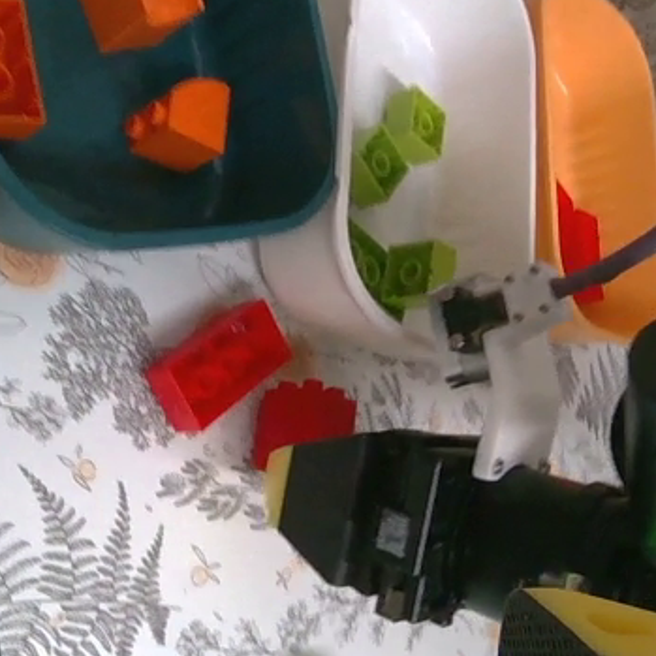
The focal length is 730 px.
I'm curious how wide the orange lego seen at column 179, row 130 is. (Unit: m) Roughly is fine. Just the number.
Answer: 0.04
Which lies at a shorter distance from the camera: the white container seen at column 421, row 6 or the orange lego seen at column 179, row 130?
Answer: orange lego
